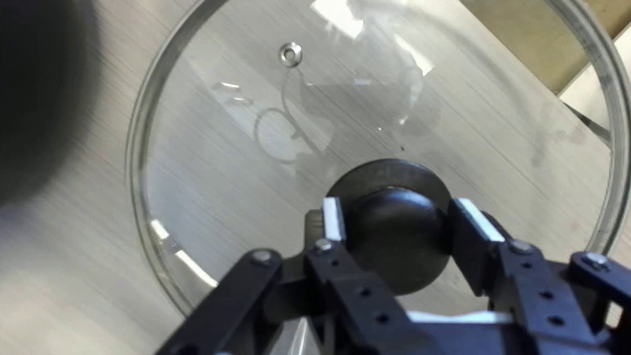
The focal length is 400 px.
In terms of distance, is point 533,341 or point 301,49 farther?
point 301,49

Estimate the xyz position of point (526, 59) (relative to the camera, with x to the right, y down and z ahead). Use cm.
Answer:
(12.9, -7.2, 24.6)

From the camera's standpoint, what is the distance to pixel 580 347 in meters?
0.08

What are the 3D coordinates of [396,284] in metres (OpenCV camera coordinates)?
(0.032, 0.042, 0.160)

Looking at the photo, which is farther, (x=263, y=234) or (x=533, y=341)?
(x=263, y=234)

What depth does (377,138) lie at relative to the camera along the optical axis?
10.06 inches

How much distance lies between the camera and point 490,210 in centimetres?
26.5

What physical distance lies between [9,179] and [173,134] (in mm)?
112

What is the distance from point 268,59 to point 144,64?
7.5 cm

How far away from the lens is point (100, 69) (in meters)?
0.25

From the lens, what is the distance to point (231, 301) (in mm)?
98

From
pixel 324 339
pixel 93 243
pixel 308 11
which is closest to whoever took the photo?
pixel 324 339

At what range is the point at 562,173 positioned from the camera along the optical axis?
10.19 inches

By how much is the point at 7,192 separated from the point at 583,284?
1.035ft

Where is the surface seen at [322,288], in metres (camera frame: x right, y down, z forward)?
(0.002, 0.030, 0.107)

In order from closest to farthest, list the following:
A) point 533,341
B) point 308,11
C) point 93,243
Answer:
1. point 533,341
2. point 308,11
3. point 93,243

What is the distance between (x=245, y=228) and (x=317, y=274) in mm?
163

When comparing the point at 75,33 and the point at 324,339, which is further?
the point at 75,33

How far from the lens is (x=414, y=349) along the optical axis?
76mm

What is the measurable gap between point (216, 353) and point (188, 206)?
19.4cm

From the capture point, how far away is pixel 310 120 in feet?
0.83

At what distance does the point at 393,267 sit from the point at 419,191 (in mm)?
34

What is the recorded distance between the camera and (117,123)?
256 millimetres
